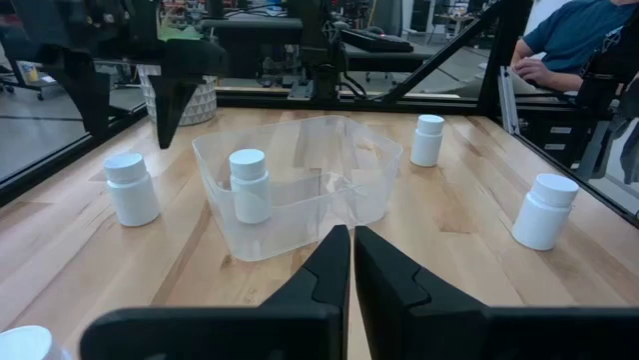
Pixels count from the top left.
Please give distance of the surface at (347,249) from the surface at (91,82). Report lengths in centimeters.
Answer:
35
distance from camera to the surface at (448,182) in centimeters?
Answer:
45
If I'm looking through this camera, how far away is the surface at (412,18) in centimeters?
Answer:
348
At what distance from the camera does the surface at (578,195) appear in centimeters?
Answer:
43
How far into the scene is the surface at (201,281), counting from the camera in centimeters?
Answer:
28
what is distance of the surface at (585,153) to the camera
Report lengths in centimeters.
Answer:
82
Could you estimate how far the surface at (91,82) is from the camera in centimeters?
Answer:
31
